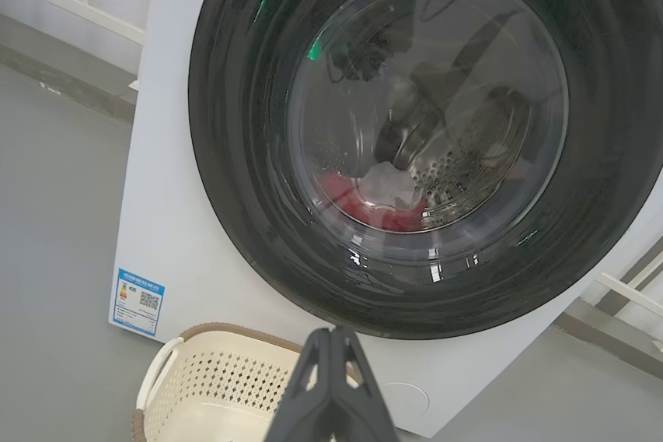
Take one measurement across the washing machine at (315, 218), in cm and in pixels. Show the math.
Actual size ~ 60.7 cm
Opposite edges: (120, 218), (650, 218)
Size in the image = 650 - 120 = 530 px
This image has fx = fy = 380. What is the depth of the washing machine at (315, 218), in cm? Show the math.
Depth = focal length * actual size / size in the image = 380 * 60.7 / 530 = 43.5 cm
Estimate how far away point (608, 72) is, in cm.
31.9
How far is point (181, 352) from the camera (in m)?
0.474
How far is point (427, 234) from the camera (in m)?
0.488
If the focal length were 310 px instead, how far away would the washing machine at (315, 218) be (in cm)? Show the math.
Depth = focal length * actual size / size in the image = 310 * 60.7 / 530 = 35.5 cm
